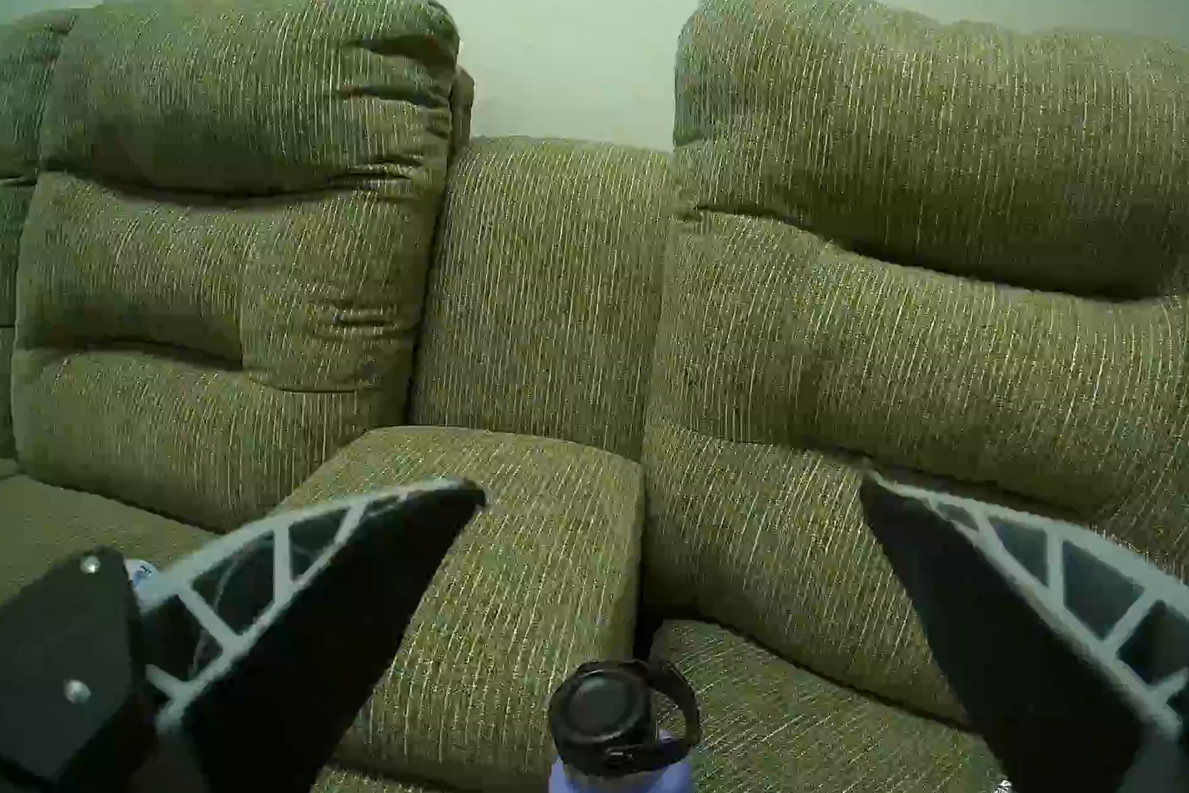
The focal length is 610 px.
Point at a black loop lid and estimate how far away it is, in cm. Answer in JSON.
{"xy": [603, 719], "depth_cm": 25.2}
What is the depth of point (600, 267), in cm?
73.1
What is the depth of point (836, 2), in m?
0.59
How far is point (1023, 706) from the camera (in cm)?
6.9
